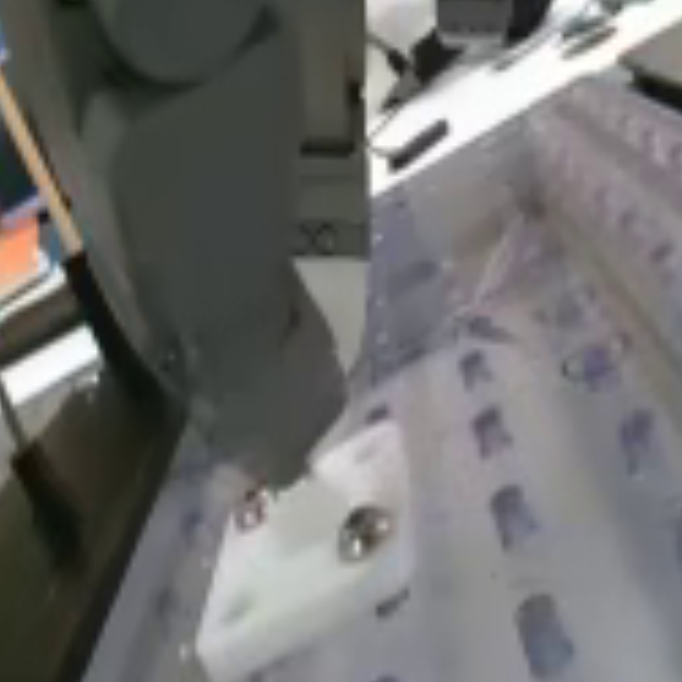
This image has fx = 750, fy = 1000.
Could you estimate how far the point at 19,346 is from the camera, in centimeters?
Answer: 89.1 cm
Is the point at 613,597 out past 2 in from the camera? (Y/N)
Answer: Y
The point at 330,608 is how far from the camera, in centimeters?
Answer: 13.2 cm
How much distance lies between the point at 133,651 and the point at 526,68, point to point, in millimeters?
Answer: 684 mm
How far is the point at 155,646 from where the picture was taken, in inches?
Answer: 6.3 in
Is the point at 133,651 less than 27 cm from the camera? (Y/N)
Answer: Y
